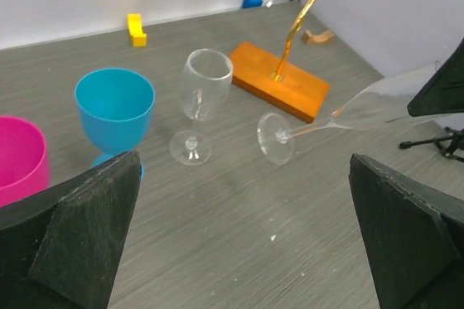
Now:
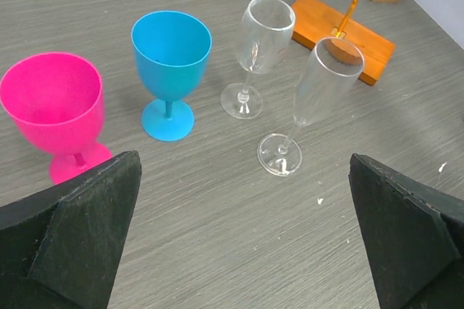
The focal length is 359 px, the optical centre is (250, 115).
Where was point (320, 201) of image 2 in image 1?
[273, 238]
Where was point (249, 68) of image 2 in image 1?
[194, 116]
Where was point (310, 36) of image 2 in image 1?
[251, 81]
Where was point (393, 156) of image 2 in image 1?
[338, 186]
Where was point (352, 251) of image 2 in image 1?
[308, 283]
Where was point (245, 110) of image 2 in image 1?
[194, 156]
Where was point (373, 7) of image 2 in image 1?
[307, 49]
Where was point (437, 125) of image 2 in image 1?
[375, 153]
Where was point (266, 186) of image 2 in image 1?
[220, 229]
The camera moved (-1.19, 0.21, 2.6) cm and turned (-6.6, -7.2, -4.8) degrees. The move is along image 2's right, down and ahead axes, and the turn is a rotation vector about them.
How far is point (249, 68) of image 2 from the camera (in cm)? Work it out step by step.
Same point in image 1: (194, 116)
Lens distortion: small
Without the rotation = (194, 116) rotated by (6.6, 7.2, 4.8) degrees = (241, 72)
Parallax in x = 241 - 249 = -8 px, too small to triangulate
Depth ≈ 46.3 cm
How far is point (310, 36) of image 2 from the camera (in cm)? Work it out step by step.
Same point in image 1: (251, 81)
Lens distortion: small
Without the rotation = (251, 81) rotated by (6.6, 7.2, 4.8) degrees = (301, 40)
Parallax in x = 301 - 310 = -9 px, too small to triangulate
Depth ≈ 65.7 cm
